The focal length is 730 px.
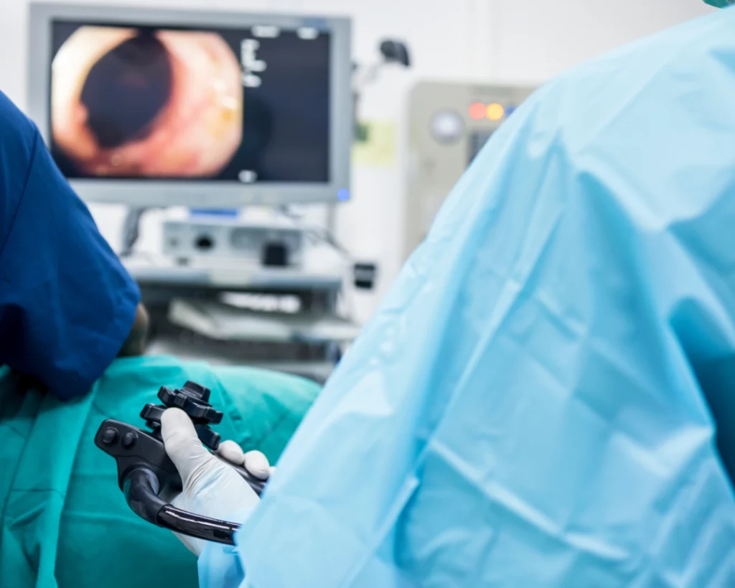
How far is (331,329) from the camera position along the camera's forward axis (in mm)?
1541

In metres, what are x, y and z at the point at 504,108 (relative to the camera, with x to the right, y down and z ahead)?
(0.48, -0.65, 2.55)

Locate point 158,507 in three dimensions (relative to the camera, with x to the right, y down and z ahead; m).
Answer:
(-0.15, 0.16, 0.54)

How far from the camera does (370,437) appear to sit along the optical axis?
0.41 meters

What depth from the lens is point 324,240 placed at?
1.91 metres

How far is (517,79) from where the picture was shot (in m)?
3.06

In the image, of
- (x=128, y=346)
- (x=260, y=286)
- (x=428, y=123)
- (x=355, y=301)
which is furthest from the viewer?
(x=355, y=301)

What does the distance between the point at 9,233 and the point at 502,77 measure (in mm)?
2681

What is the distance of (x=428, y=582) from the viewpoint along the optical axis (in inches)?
15.4

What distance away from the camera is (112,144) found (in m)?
1.69

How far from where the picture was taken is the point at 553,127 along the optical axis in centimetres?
41

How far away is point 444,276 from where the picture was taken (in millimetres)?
424

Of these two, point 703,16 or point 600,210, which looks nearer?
point 600,210

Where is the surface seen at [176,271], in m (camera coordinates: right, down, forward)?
(-0.42, -0.05, 1.58)

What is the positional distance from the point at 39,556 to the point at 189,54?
1.31 meters

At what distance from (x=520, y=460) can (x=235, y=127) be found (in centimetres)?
147

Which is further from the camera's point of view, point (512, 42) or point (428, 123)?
point (512, 42)

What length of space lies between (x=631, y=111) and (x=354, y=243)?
2554mm

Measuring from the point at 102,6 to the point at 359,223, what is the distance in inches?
56.9

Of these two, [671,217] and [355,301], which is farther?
[355,301]

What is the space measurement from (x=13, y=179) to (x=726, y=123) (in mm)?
600

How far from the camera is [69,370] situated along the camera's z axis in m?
0.73

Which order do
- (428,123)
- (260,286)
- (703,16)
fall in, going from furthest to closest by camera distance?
(428,123) → (260,286) → (703,16)
